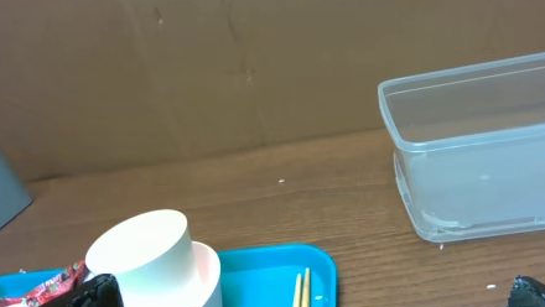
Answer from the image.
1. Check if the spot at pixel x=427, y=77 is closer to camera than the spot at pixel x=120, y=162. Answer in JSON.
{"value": true}
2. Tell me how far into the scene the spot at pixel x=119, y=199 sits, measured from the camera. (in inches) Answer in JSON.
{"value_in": 24.3}
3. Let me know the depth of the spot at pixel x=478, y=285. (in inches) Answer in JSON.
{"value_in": 12.0}
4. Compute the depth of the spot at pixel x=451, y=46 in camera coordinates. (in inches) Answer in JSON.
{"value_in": 21.4}
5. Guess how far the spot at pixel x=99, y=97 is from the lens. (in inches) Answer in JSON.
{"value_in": 26.3}
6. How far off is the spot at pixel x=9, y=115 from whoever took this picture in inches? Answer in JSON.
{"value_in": 28.2}
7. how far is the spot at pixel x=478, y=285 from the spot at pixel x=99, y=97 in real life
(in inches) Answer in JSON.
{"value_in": 23.7}
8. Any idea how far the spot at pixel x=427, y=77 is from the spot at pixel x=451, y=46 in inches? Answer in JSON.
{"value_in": 5.2}
